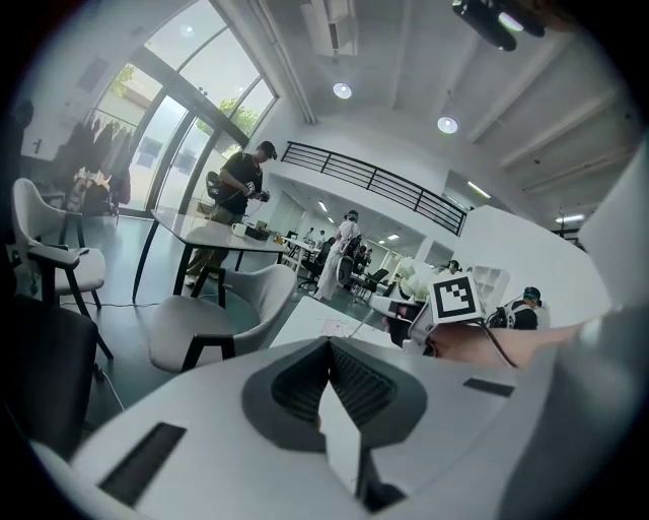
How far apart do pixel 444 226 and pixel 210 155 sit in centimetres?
639.4

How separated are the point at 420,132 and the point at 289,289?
5975 millimetres

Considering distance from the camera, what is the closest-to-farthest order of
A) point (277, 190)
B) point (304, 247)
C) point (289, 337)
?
1. point (289, 337)
2. point (304, 247)
3. point (277, 190)

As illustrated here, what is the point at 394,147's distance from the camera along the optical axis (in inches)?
149.58

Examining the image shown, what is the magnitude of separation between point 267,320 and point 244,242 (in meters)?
0.855

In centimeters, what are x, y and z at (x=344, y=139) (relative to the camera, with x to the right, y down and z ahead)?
(61.6, -385.5, 411.2)

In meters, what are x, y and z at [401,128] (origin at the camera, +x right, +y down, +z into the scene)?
(2.402, -4.178, 3.644)

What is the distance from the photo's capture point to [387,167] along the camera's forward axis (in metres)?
3.894

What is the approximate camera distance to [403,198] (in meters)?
3.843

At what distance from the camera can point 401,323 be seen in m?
0.236

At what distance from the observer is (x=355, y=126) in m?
3.991

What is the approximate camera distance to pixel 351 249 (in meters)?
2.466

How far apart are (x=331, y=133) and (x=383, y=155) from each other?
1.902 metres

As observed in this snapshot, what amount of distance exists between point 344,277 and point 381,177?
10.731 feet

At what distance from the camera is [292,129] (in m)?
4.197

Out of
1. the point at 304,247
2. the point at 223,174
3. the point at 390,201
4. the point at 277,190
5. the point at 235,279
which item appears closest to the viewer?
the point at 235,279

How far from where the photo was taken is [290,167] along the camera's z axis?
433.6cm

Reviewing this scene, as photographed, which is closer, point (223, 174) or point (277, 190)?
point (223, 174)

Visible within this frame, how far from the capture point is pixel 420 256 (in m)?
3.709

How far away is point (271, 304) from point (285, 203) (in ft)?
20.655

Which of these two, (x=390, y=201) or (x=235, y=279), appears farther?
(x=390, y=201)

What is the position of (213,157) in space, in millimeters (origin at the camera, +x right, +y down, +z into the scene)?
(-2689, -2485, 2801)

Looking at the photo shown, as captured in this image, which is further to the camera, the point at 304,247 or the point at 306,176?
the point at 306,176
